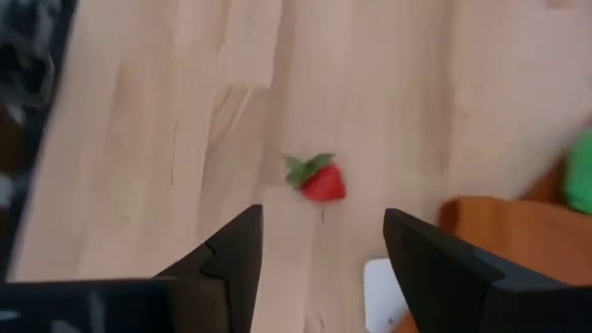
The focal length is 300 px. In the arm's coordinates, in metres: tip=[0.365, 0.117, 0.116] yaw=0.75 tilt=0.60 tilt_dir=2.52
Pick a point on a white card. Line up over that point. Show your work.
White card: pixel (381, 295)
Where the gripper would land: (328, 228)
Gap right in the image ≈ 0.036 m
Gap up in the image ≈ -0.047 m
Image right, in the arm's axes = (cos(yaw), sin(yaw)) = (cos(0.75), sin(0.75)) = (0.732, 0.682)
Image up, in the arm's axes = (-sin(yaw), cos(yaw)) = (-0.682, 0.732)
Move = gap right × image right + gap up × image up = 0.036 × (0.732, 0.682) + (-0.047) × (-0.682, 0.732) = (0.058, -0.010) m
New position = tip + move = (0.365, 0.117) + (0.058, -0.010) = (0.423, 0.107) m
Distance to move = √(0.058² + (-0.010)²) = 0.059 m
Lined up before moving (within 0.02 m)? 0.059 ≥ 0.02, so no
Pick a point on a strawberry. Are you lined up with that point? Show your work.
Strawberry: pixel (321, 180)
Where the gripper would land: (328, 228)
Gap right in the image ≈ -0.003 m
Gap up in the image ≈ 0.030 m
Image right, in the arm's axes = (cos(yaw), sin(yaw)) = (cos(0.75), sin(0.75)) = (0.732, 0.682)
Image up, in the arm's axes = (-sin(yaw), cos(yaw)) = (-0.682, 0.732)
Move = gap right × image right + gap up × image up = -0.003 × (0.732, 0.682) + 0.030 × (-0.682, 0.732) = (-0.023, 0.020) m
New position = tip + move = (0.365, 0.117) + (-0.023, 0.020) = (0.342, 0.137) m
Distance to move = √((-0.023)² + 0.020²) = 0.030 m
Lined up (within 0.02 m)? 0.030 ≥ 0.02, so no
